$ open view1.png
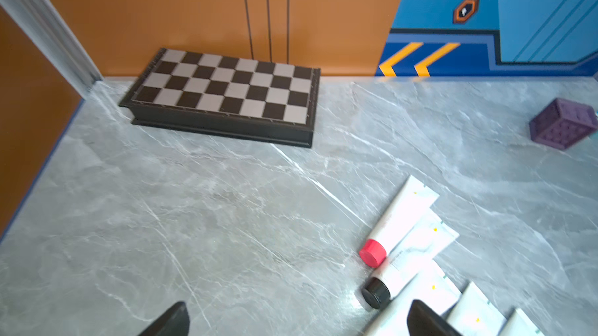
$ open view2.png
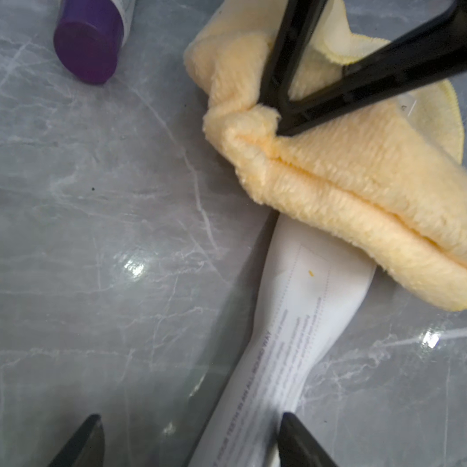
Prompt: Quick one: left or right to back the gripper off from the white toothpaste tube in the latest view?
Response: left

